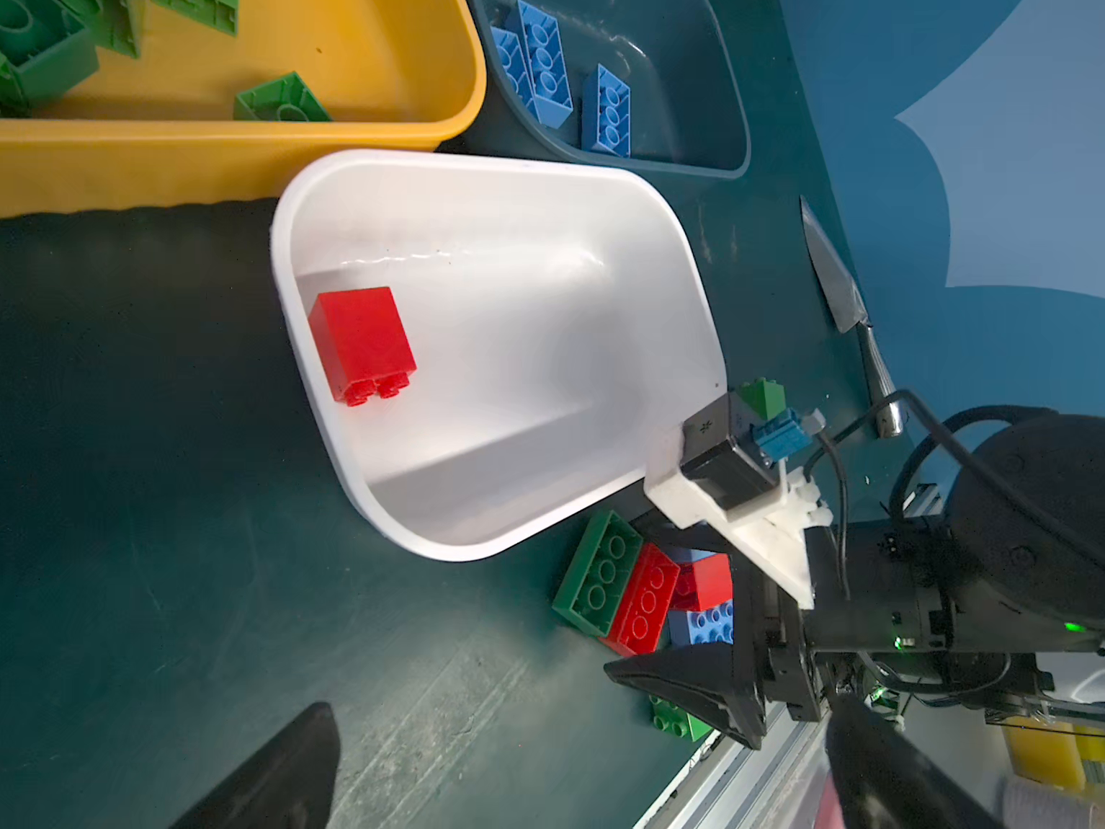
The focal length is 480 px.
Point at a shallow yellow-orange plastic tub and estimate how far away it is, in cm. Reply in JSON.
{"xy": [142, 139], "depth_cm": 15.3}
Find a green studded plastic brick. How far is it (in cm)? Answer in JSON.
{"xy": [608, 551], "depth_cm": 29.8}
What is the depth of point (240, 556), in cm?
20.2
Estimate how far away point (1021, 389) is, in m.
0.603
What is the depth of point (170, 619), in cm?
18.6
